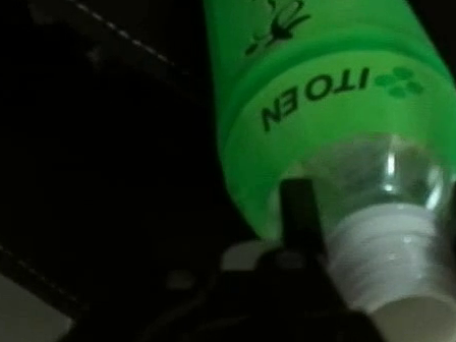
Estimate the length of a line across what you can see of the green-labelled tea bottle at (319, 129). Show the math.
Actual size ~ 6.2 cm
Opposite edges: (227, 185), (439, 58)
Apparent size = sqrt((439 - 227)**2 + (185 - 58)**2) = 247 px
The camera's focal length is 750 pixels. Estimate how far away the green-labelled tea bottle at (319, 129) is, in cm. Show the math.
Depth = focal length * actual size / apparent size = 750 * 6.2 / 247 = 18.8 cm
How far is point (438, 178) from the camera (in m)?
0.169
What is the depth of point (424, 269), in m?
0.148
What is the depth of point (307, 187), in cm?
15.9
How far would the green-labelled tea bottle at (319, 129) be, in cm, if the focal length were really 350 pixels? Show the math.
Depth = focal length * actual size / apparent size = 350 * 6.2 / 247 = 8.8 cm
